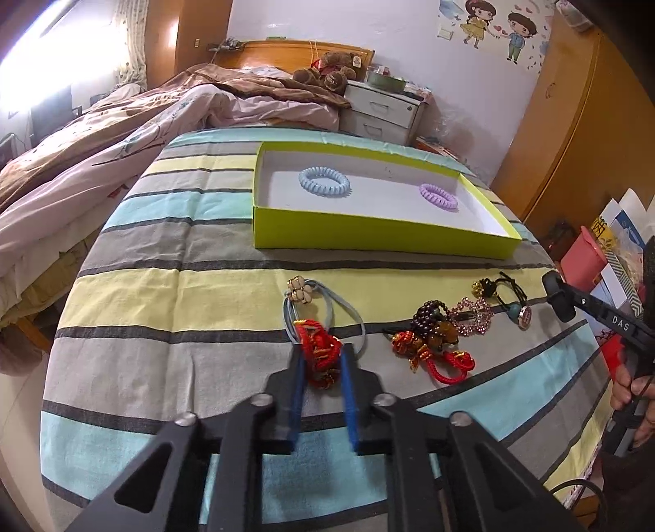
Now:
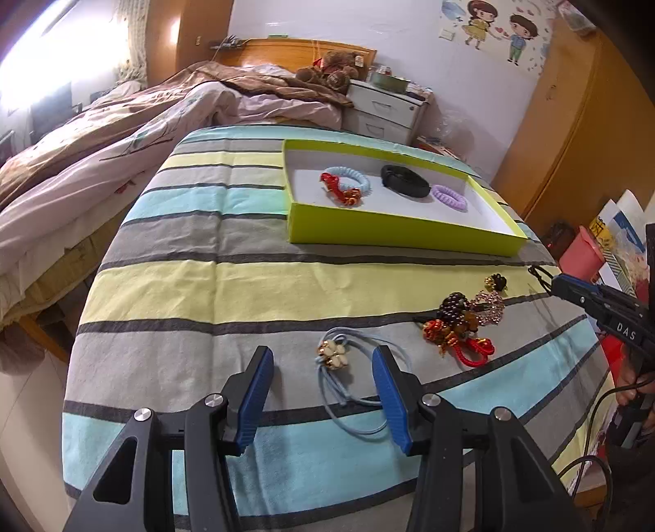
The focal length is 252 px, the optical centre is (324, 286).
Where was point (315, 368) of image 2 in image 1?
[264, 381]
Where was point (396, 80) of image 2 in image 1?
[394, 80]
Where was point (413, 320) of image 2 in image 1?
[382, 331]
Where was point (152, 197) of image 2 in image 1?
[130, 204]
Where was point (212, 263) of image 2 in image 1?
[174, 271]
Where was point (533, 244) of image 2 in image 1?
[529, 246]
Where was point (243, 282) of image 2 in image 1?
[203, 290]
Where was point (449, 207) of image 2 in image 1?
[438, 207]
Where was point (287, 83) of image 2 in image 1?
[284, 85]
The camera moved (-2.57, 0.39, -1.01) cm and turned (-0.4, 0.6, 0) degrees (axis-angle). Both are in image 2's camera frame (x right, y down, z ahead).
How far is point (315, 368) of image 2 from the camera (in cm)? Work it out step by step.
Match in image 1: (264, 381)
Lens distortion: too large to triangulate
Depth by eye ≈ 12.8 cm
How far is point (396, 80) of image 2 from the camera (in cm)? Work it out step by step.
Match in image 1: (394, 80)
Lens distortion: too large to triangulate
Depth by eye ≈ 93.1 cm
